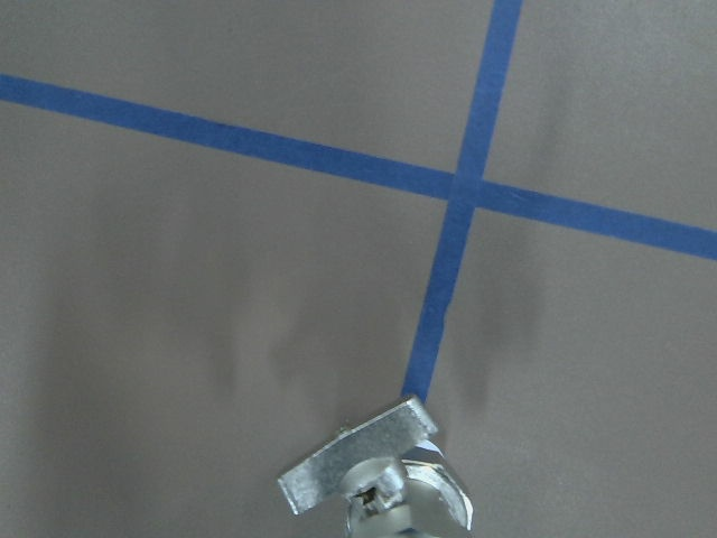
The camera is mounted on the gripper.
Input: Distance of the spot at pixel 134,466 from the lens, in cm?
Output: Roughly 20.9 centimeters
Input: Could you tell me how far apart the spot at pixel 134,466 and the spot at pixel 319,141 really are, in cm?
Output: Roughly 14.9 centimeters
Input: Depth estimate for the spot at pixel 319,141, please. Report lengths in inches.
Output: Roughly 7.5 inches
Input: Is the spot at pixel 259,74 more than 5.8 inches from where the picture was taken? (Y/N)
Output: Y
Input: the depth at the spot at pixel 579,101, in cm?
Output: Roughly 18.2 centimeters
